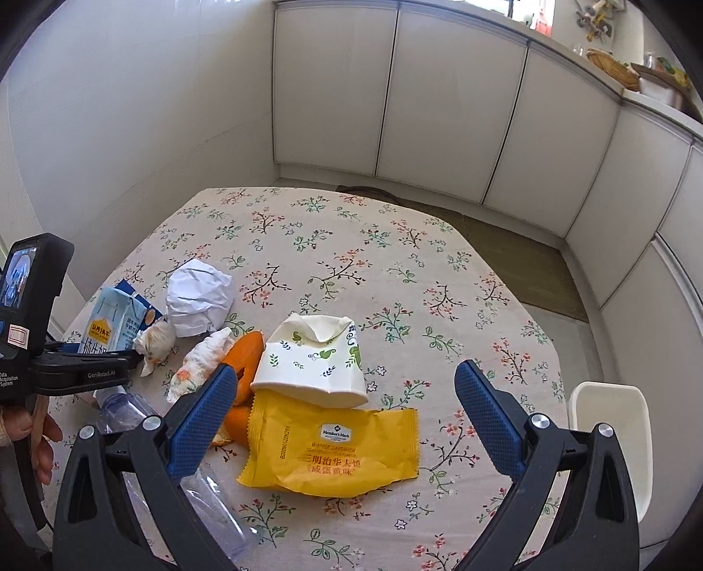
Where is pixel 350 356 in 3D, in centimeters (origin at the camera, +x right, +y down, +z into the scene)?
(0.3, 5.0, 20.2)

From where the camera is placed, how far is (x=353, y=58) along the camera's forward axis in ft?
1.97

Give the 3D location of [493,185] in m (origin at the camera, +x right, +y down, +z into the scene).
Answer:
(0.510, -0.366, 0.788)

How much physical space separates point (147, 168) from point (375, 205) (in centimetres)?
47.8

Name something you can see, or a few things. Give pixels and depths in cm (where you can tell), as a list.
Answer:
- tablecloth [352,228]: 35.6 cm
- yellow snack wrapper [334,448]: 16.9 cm
- crushed paper cup [314,356]: 21.0 cm
- clear plastic bottle [128,409]
- white bin [611,417]

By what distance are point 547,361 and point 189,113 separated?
32.08 inches

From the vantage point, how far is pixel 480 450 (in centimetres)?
18.4

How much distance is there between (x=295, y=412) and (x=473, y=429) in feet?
0.51

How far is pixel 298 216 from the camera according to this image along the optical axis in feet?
1.19

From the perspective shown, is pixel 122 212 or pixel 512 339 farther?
pixel 122 212

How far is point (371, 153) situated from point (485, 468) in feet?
3.00

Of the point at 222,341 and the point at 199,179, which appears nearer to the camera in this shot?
the point at 222,341

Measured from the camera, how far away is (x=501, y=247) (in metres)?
0.84

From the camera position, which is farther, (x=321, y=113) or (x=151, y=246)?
(x=321, y=113)

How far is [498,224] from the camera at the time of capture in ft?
2.97

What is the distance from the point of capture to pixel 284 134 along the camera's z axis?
0.85 metres

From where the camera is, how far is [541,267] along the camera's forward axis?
2.600 feet

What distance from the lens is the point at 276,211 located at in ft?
1.20
